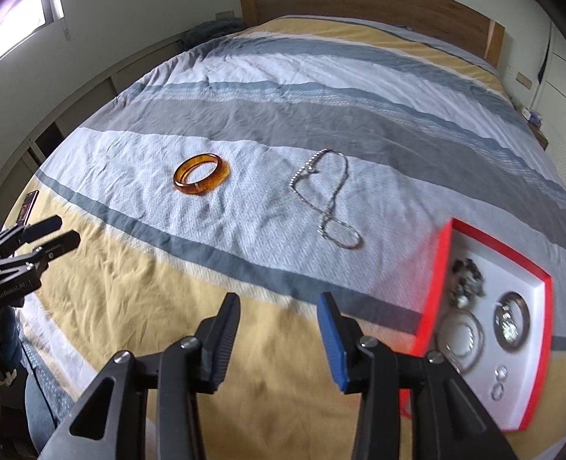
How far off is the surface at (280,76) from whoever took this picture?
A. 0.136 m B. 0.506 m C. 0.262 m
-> B
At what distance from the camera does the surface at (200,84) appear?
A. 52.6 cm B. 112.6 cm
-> A
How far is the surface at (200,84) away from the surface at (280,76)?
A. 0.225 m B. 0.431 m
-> A
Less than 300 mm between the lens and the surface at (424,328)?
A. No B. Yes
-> B
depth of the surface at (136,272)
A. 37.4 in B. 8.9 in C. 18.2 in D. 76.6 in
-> B
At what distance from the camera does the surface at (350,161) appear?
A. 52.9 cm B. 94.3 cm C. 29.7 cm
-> C
